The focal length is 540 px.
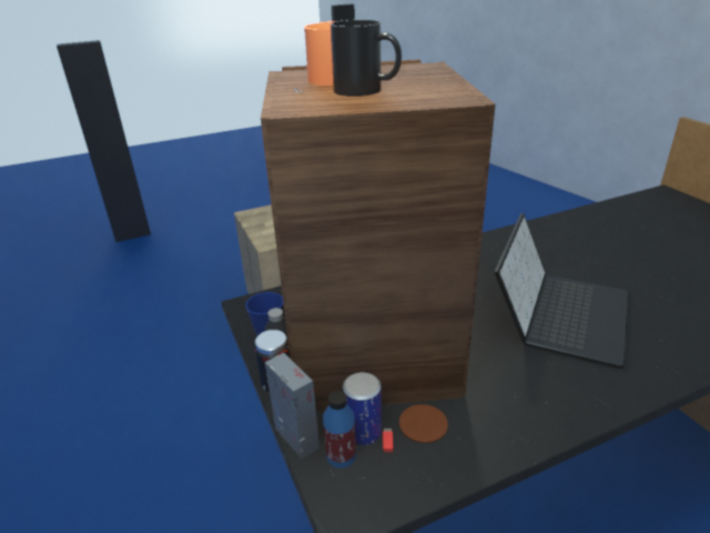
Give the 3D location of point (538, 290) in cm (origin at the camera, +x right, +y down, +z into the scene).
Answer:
(45.6, 5.9, 132.9)

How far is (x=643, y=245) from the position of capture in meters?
1.544

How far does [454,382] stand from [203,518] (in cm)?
115.3

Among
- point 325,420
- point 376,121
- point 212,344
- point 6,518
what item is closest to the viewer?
point 376,121

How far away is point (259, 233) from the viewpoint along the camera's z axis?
2.439 m

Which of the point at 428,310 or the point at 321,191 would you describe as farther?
the point at 428,310

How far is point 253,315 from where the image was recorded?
1.187 m

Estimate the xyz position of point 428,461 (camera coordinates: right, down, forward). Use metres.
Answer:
(0.129, 0.341, 0.937)

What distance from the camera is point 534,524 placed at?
169.2cm

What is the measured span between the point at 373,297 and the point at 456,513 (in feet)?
3.763

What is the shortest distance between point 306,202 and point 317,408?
1.427ft

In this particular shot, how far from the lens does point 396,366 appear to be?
1003mm

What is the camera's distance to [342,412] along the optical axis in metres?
0.878

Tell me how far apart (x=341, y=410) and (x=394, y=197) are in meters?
0.356

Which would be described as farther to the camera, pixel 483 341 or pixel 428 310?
pixel 483 341

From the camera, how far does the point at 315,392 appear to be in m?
1.017

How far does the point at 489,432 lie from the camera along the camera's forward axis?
0.987 m
